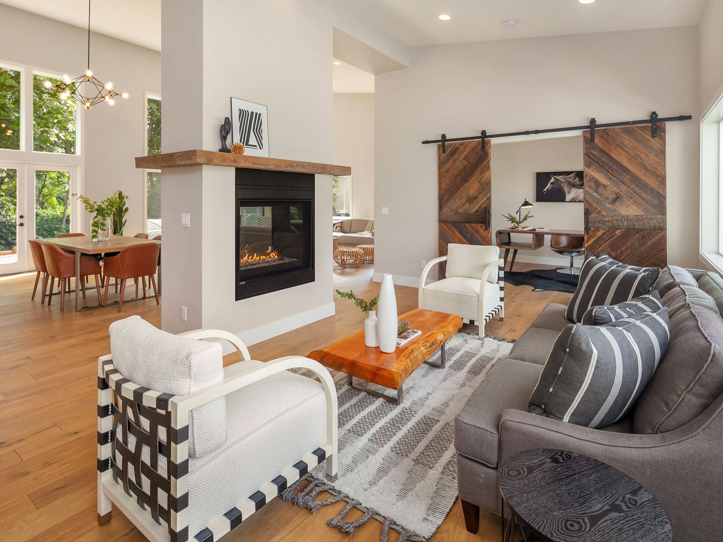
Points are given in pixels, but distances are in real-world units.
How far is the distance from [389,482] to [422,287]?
2.44 metres

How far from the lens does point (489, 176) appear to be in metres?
6.11

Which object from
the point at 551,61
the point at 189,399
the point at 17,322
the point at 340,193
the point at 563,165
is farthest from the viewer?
the point at 340,193

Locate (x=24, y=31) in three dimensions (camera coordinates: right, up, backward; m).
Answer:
(-5.17, 3.67, -6.89)

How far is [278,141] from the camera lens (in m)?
4.11

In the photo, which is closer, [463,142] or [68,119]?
[463,142]

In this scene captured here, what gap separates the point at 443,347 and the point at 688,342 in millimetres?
1942

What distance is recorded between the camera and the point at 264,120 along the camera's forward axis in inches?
154

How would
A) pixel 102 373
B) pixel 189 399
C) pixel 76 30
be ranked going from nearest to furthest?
pixel 189 399 → pixel 102 373 → pixel 76 30

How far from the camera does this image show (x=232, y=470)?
5.05 feet

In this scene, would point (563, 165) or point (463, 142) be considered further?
point (563, 165)

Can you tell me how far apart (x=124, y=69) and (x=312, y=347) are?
702cm

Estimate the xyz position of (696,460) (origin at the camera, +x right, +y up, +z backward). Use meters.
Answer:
(0.91, -0.52, -1.26)

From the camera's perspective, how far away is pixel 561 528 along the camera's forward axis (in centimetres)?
99

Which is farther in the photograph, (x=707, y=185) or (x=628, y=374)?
(x=707, y=185)

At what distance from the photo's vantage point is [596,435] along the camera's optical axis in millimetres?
1392

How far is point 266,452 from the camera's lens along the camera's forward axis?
5.42ft

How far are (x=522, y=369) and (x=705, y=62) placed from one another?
4055mm

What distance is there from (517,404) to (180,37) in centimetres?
352

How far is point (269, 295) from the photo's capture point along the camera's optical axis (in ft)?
13.4

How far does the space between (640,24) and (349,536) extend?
573cm

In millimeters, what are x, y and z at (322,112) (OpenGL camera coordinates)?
(-399, 1595, -4594)

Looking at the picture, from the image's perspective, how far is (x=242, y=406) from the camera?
1686 millimetres
